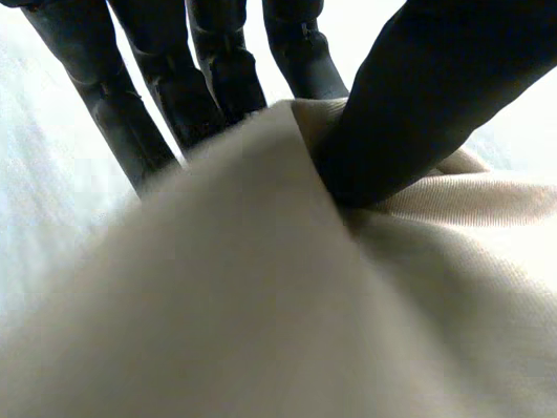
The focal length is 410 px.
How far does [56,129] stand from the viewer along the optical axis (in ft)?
1.856

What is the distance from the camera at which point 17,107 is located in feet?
1.789

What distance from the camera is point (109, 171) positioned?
0.592 meters

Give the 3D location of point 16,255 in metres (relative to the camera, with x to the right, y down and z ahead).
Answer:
(-0.320, 0.057, 0.498)

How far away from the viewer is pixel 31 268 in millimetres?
503

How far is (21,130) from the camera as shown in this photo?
541 mm

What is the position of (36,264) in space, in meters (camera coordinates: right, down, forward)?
(-0.301, 0.069, 0.507)

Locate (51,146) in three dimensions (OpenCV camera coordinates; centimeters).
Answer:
(-30.9, -8.5, 55.7)

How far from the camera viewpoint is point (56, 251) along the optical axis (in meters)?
0.523

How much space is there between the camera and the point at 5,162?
0.519m

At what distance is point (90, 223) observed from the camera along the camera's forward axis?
55.8cm

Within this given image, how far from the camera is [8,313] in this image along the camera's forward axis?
0.476 m
